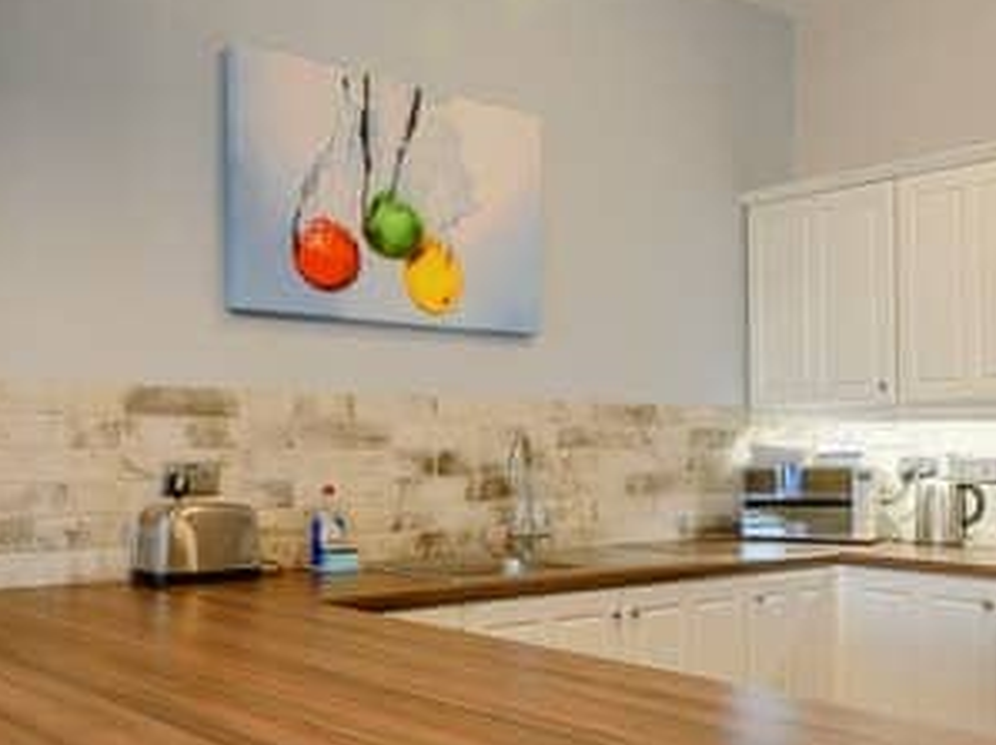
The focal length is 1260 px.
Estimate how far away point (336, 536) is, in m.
3.162
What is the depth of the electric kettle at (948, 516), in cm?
409.4
